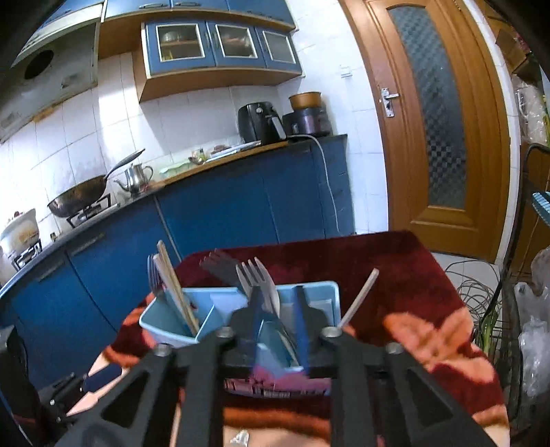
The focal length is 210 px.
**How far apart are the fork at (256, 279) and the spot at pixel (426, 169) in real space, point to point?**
125.2 centimeters or so.

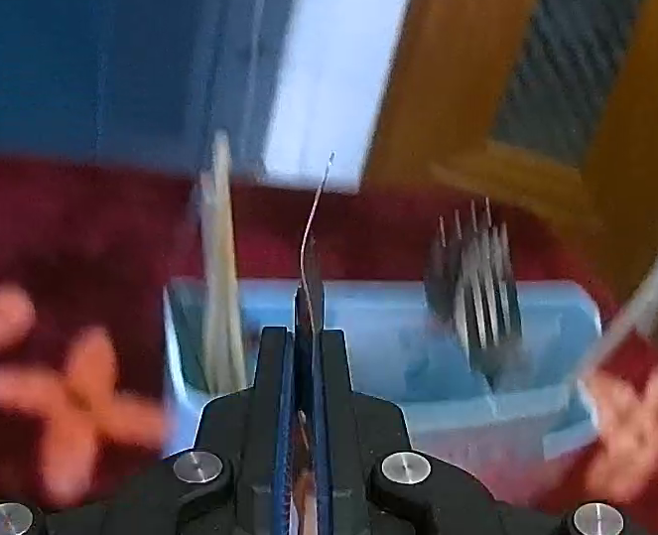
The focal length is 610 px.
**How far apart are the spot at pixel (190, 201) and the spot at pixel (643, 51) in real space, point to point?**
125.2 centimeters or so.

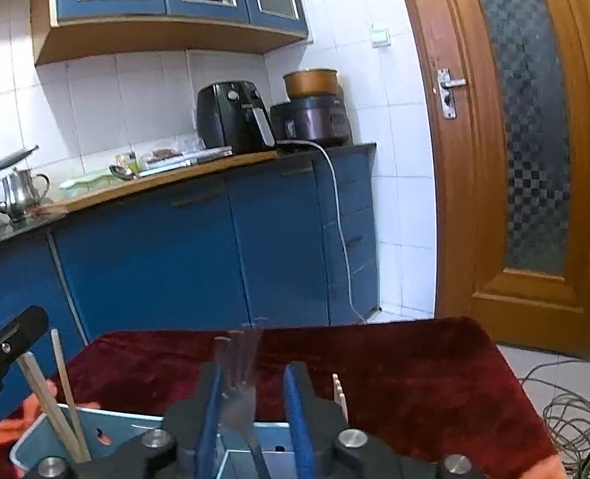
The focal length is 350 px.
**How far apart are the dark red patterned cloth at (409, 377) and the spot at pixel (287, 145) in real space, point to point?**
105.8 centimeters or so.

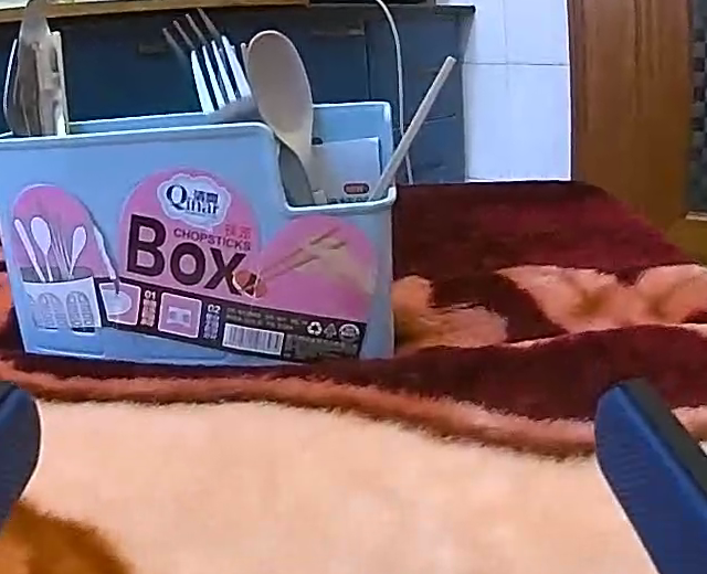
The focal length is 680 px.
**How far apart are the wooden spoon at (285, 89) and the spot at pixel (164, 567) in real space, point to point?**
21.9 centimeters or so.

